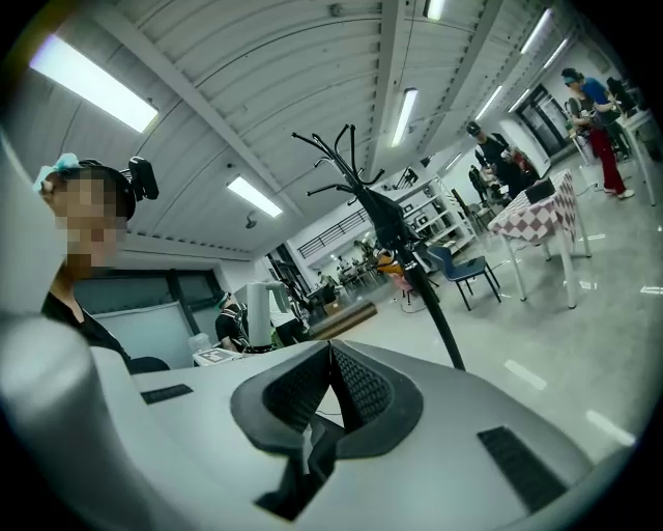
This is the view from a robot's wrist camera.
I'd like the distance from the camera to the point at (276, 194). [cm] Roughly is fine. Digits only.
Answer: 232
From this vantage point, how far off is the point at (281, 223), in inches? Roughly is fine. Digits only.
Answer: 138
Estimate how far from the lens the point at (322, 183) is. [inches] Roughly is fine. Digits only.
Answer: 116
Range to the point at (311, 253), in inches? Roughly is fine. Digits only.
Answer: 174
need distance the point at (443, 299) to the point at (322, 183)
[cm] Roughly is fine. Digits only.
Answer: 295
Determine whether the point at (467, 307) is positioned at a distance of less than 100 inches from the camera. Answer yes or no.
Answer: Yes
